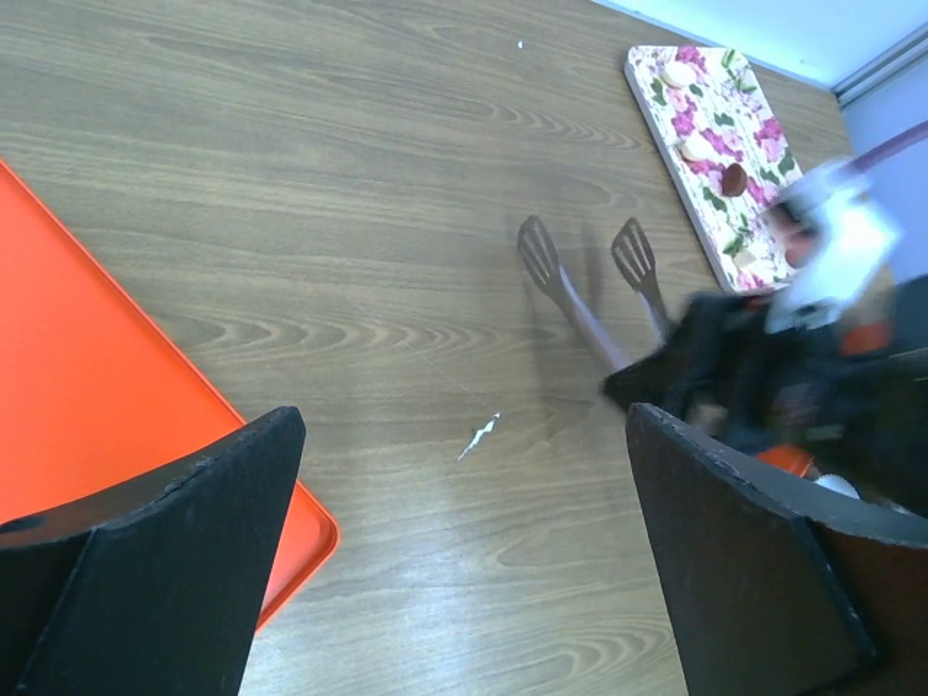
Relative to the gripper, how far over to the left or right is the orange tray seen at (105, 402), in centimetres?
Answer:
Approximately 20.0 cm to the left.
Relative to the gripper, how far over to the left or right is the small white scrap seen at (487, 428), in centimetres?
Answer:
Approximately 1.6 cm to the right.
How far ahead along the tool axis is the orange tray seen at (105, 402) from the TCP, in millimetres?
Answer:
Around 97 mm forward.
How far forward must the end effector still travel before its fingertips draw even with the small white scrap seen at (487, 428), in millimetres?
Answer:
139 mm along the approach axis.
